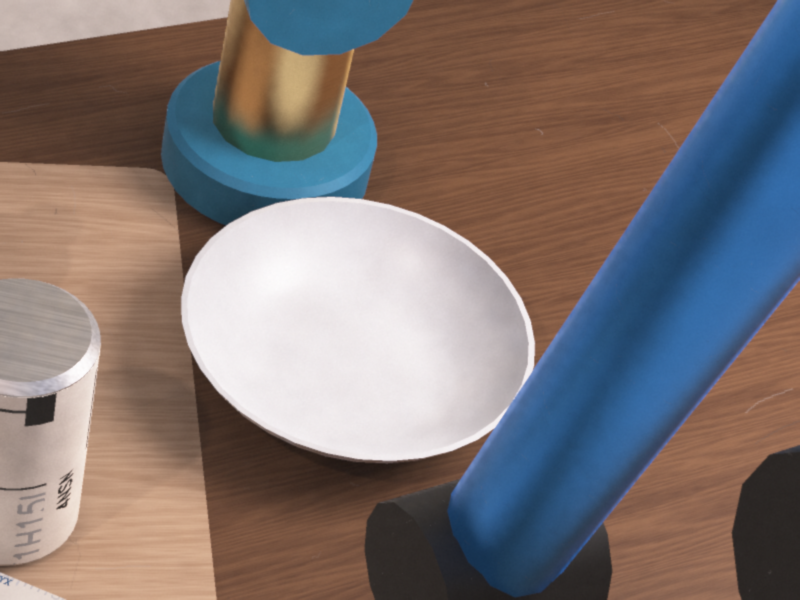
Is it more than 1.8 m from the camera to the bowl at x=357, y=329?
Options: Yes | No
No
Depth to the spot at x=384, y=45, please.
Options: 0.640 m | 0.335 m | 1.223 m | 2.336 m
1.223 m
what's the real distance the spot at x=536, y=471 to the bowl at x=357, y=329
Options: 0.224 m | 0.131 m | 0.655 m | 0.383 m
0.383 m
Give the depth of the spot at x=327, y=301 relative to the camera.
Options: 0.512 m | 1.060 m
1.060 m
